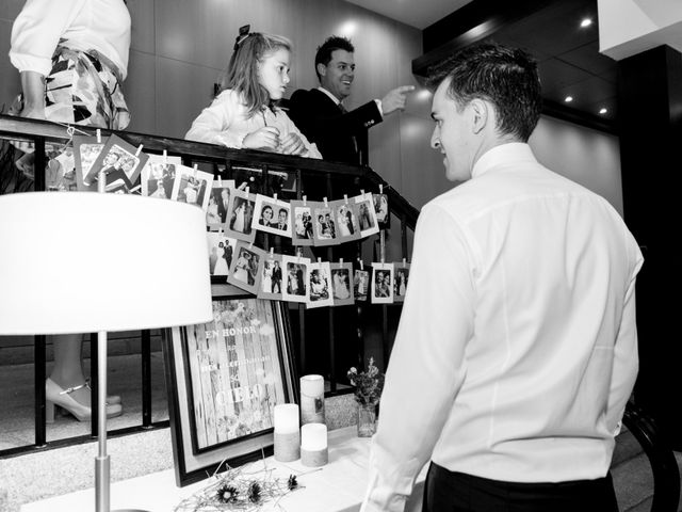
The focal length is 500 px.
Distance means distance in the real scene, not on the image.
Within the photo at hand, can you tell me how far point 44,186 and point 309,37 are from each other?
148 inches

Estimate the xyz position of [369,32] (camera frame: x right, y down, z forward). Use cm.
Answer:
(28, -222, 502)

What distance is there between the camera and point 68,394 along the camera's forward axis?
1594mm

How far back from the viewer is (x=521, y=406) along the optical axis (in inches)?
34.5

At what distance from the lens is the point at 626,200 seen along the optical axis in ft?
11.0

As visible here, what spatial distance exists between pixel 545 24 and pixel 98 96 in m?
4.01

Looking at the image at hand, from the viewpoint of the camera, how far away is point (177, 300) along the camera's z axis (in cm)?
97

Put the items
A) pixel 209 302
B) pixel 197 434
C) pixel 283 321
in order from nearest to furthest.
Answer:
pixel 209 302
pixel 197 434
pixel 283 321

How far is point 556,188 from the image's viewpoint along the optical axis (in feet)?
3.02

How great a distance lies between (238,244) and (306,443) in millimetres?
651

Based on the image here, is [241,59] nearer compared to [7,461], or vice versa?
[7,461]

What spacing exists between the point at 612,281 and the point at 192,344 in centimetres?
108

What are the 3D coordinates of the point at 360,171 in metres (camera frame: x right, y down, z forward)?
(0.08, -0.36, 2.14)

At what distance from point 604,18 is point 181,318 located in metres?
3.35

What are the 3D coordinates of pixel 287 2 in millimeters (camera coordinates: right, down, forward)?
(-481, -2263, 4512)

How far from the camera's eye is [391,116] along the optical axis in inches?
204

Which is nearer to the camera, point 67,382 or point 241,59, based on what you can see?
point 67,382

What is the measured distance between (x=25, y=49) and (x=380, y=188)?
1.35m

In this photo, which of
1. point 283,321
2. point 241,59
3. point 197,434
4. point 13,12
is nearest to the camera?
point 197,434

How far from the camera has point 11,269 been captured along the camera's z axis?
0.85 m

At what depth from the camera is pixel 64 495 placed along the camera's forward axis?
51.1 inches

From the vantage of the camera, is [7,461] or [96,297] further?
[7,461]

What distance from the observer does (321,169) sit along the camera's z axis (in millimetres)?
1968
